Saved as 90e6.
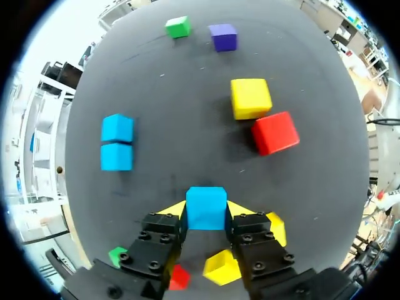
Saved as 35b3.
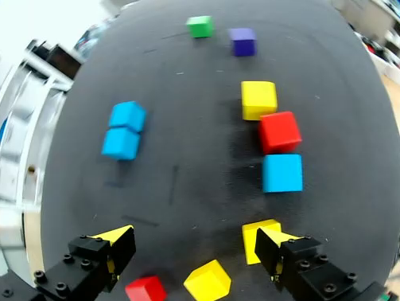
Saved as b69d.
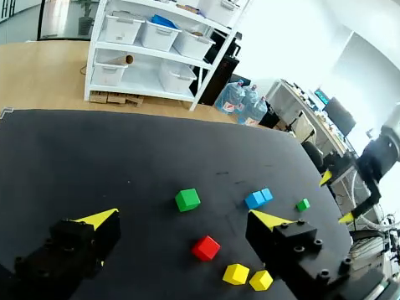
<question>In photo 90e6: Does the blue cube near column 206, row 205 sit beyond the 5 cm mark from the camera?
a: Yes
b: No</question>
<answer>a</answer>
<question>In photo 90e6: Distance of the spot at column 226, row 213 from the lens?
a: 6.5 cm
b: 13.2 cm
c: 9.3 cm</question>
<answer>c</answer>
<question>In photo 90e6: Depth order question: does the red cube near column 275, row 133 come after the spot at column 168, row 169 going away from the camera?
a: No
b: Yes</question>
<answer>a</answer>
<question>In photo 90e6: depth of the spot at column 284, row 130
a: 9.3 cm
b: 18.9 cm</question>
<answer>a</answer>
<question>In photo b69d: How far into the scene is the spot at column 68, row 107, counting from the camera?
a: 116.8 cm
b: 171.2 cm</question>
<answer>a</answer>
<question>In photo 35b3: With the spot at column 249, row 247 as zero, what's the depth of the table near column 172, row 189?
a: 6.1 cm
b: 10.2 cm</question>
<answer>a</answer>
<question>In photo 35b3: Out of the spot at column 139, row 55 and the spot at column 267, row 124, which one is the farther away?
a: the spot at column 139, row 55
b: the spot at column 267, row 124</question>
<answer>a</answer>
